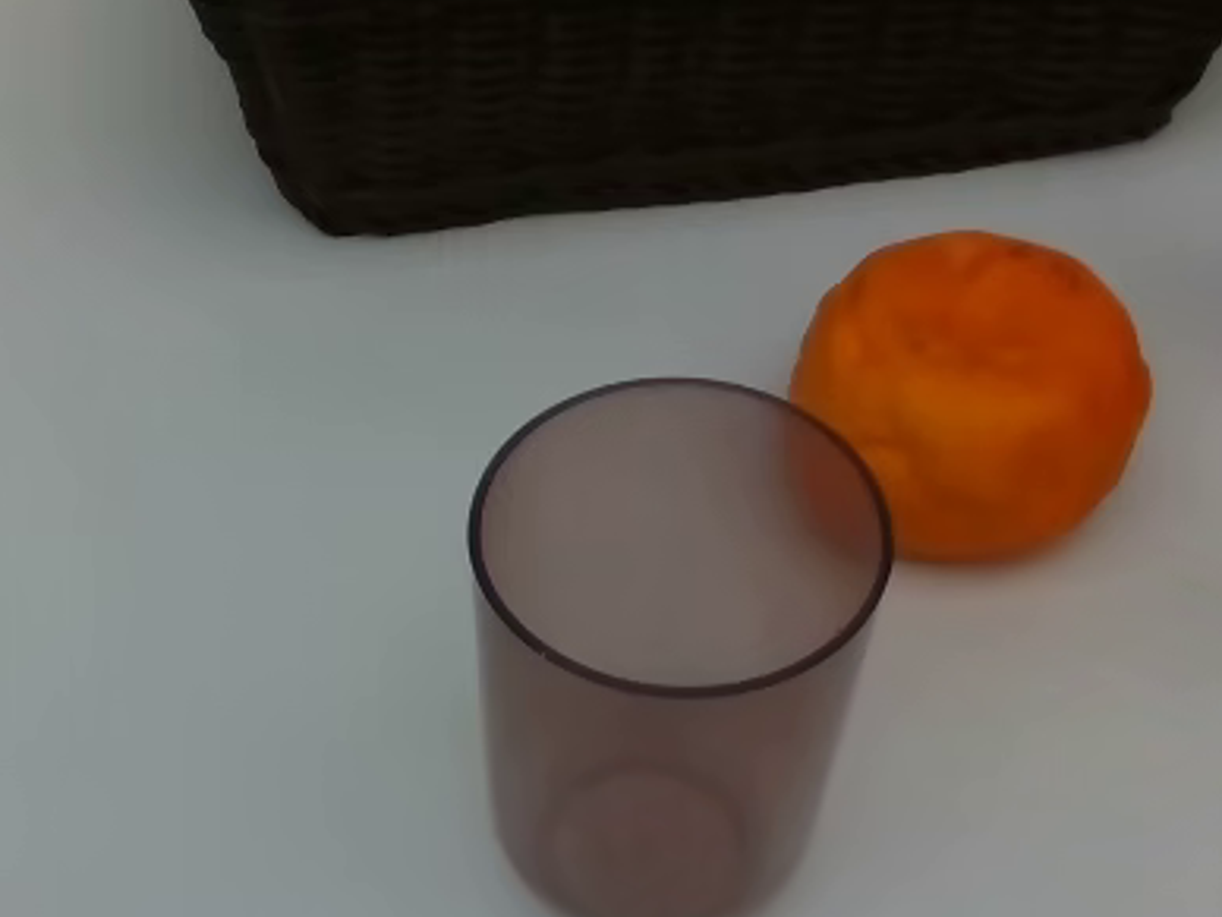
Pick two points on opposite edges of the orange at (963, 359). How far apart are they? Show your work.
True span ~ 7.5 cm
Edges: (886, 249), (1079, 525)
Span in the image = sqrt((1079 - 886)**2 + (525 - 249)**2) = 337 px
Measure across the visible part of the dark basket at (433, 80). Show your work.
True span ~ 24.6 cm
Edges: (237, 81), (1195, 81)
Span in the image = 1195 - 237 = 958 px
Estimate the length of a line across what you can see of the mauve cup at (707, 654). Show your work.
True span ~ 6.7 cm
Edges: (484, 673), (864, 641)
Span in the image = sqrt((864 - 484)**2 + (673 - 641)**2) = 381 px
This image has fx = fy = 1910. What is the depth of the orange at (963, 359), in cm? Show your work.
Depth = focal length * true span / span in the image = 1910 * 7.5 / 337 = 42.5 cm
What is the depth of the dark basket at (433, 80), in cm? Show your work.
Depth = focal length * true span / span in the image = 1910 * 24.6 / 958 = 49.0 cm
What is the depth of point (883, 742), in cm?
41.9
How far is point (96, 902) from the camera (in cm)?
40.9
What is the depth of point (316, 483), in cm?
47.0
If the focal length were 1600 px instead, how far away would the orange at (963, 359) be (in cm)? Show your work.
Depth = focal length * true span / span in the image = 1600 * 7.5 / 337 = 35.6 cm
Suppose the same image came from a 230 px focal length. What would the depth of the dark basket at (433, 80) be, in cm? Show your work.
Depth = focal length * true span / span in the image = 230 * 24.6 / 958 = 5.9 cm
